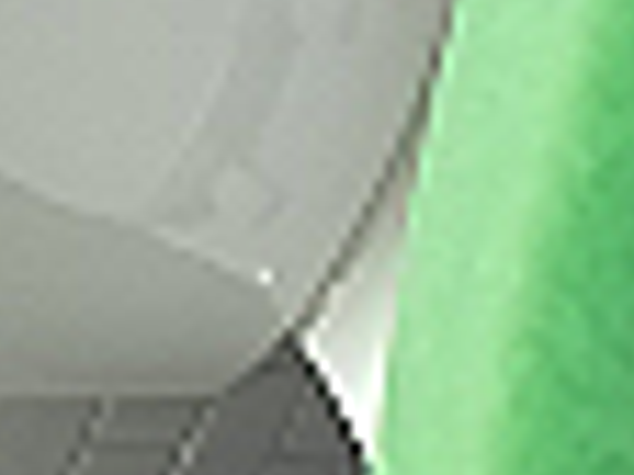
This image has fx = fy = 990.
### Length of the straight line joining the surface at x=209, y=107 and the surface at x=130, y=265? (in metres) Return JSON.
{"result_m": 0.079}

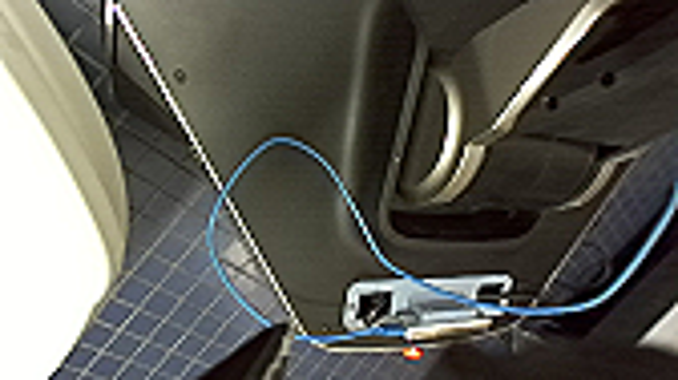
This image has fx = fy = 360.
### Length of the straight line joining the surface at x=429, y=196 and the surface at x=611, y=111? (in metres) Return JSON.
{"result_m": 0.131}

